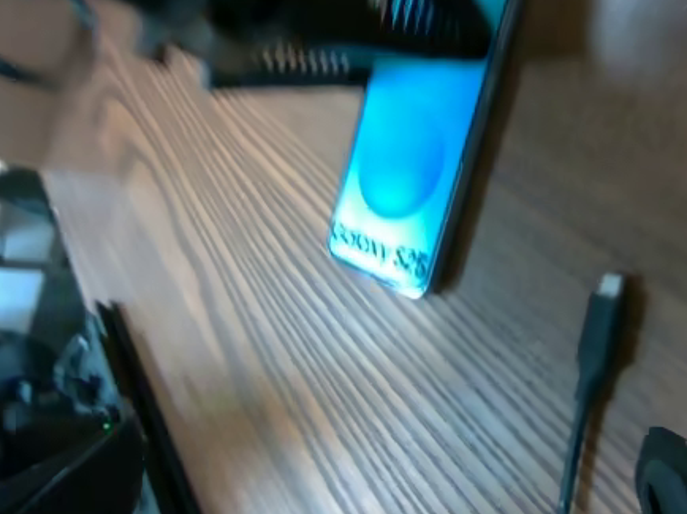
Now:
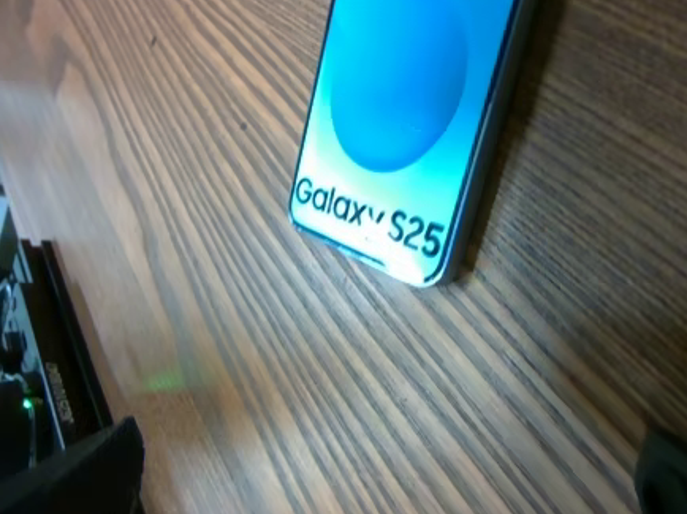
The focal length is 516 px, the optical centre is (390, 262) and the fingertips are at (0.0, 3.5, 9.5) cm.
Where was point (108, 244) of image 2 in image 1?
[170, 297]
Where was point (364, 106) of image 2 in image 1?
[382, 176]
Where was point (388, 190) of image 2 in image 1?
[395, 232]
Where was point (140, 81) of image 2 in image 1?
[199, 174]
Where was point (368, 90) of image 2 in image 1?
[384, 165]
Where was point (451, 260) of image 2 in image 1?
[432, 280]
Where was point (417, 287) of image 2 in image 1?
[412, 299]
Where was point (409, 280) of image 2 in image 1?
[407, 294]
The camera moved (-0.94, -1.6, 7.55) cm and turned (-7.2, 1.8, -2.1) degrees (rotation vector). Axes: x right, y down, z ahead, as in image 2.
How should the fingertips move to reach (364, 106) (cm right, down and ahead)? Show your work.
In image 1: (382, 176)
Lens distortion: small
Without the rotation = (382, 176) rotated by (7.2, -1.8, 2.1) degrees = (370, 107)
Shift in x = 370 - 364 = 6 px, too small to triangulate
Estimated depth ~ 14.5 cm
Right of the camera = (x - centre x) * depth / focal length = (364 - 390) * 14.5 / 516 = -0.7 cm
Down from the camera = (y - centre y) * depth / focal length = (106 - 262) * 14.5 / 516 = -4.4 cm
Offset = (right, down, depth) - fingertips = (-0.7, -4.4, 14.5) - (0.0, 3.5, 9.5) = (-0.7, -7.9, 5.0) cm
Between the fingers? no
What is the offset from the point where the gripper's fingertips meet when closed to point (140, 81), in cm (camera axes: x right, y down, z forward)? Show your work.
In image 1: (199, 174)
Lens distortion: small
Without the rotation = (199, 174) rotated by (7.2, -1.8, 2.1) degrees = (179, 96)
Shift in x = 179 - 140 = 39 px
Pixels from centre = 179 - 390 = -211 px
Depth = (focal length * move right - pixels from centre * move ahead) / shift = (516 * (-0.94) - (-211) * 7.55) / 39 = (-485.04 - (-1593.05)) / 39 = 1108.01 / 39 = 28.4 cm
Right of the camera ~ -14.0 cm
Down from the camera ~ -10.1 cm
Offset = (right, down, depth) - fingertips = (-14.0, -10.1, 28.4) - (0.0, 3.5, 9.5) = (-14.0, -13.6, 18.9) cm
Between the fingers? no
